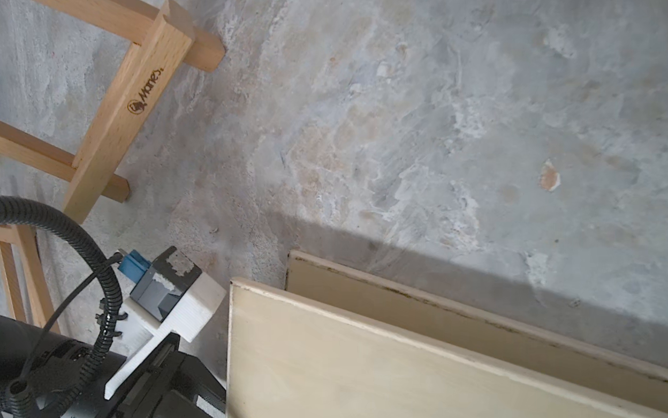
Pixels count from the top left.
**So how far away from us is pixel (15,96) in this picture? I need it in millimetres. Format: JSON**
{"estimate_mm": 412}

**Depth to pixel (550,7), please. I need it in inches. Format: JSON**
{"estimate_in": 7.2}

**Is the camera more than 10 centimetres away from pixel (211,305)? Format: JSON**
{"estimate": true}

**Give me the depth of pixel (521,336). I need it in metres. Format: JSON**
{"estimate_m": 0.192}

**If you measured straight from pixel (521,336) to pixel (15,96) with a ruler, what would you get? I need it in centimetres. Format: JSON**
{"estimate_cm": 57.7}

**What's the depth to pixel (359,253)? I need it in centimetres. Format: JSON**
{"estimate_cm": 23.0}

